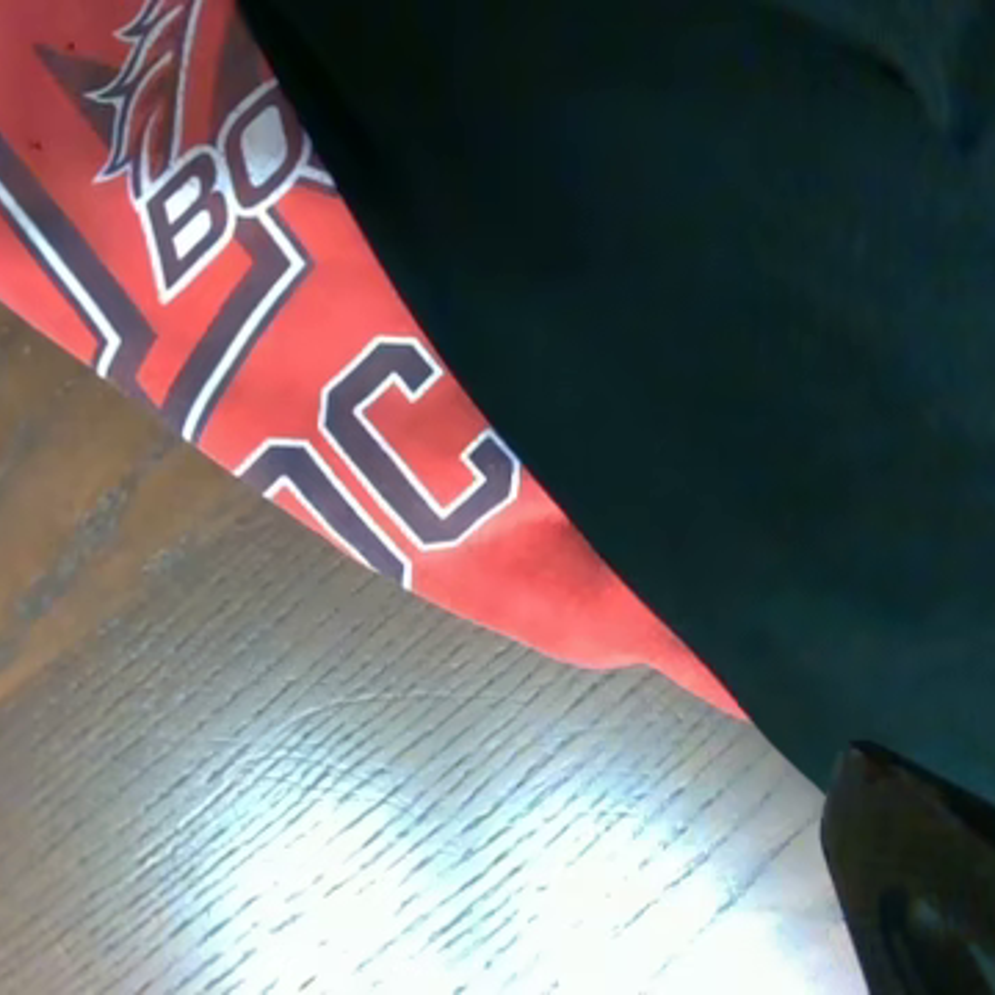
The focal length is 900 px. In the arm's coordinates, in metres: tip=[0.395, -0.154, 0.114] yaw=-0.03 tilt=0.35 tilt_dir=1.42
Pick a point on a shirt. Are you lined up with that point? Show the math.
Shirt: at (244, 305)
Spot straight below the gripper: (355, 596)
Offset right in the image ≈ -0.025 m
Offset up in the image ≈ 0.068 m
Image right, in the arm's axes = (cos(yaw), sin(yaw)) = (cos(-0.03), sin(-0.03)) = (1.000, -0.030)
Image up, in the arm's axes = (-sin(yaw), cos(yaw)) = (0.030, 1.000)
Move = offset right × image right + offset up × image up = -0.025 × (1.000, -0.030) + 0.068 × (0.030, 1.000) = (-0.023, 0.069) m
Target = tip + move = (0.395, -0.154) + (-0.023, 0.069) = (0.372, -0.085) m
Distance to move = √((-0.023)² + 0.069²) = 0.073 m
Lined up (within 0.02 m)? 0.073 ≥ 0.02, so no
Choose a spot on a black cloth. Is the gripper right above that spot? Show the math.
Black cloth: at (827, 305)
Spot straight below the gripper: (355, 596)
Offset right in the image ≈ 0.106 m
Offset up in the image ≈ 0.069 m
Image right, in the arm's axes = (cos(yaw), sin(yaw)) = (cos(-0.03), sin(-0.03)) = (1.000, -0.030)
Image up, in the arm's axes = (-sin(yaw), cos(yaw)) = (0.030, 1.000)
Move = offset right × image right + offset up × image up = 0.106 × (1.000, -0.030) + 0.069 × (0.030, 1.000) = (0.108, 0.066) m
Target = tip + move = (0.395, -0.154) + (0.108, 0.066) = (0.503, -0.088) m
Distance to move = √(0.108² + 0.066²) = 0.127 m
Lined up (within 0.02 m)? 0.127 ≥ 0.02, so no
